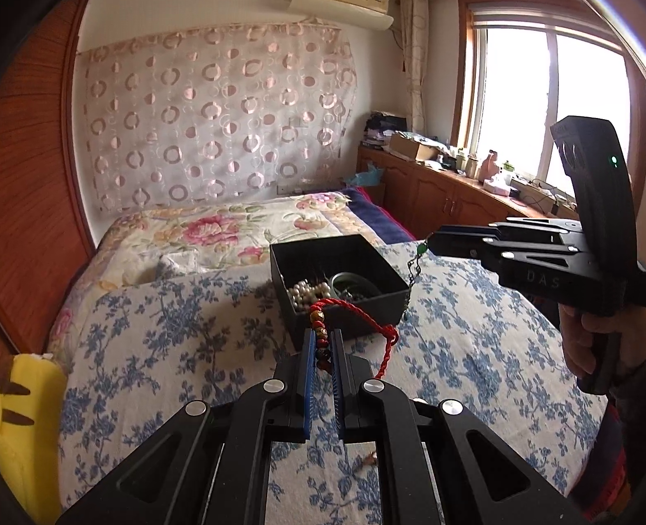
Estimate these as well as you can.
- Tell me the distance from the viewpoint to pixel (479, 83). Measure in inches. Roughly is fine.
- It's about 53 in away.
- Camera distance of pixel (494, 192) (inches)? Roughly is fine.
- Estimated at 46 in.
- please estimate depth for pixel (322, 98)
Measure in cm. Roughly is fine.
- It's roughly 180 cm from the lens.
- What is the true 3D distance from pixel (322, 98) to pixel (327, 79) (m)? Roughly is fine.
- Roughly 0.19 m.
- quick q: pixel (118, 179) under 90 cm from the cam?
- nope
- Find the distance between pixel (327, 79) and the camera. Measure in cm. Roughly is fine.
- About 172 cm.
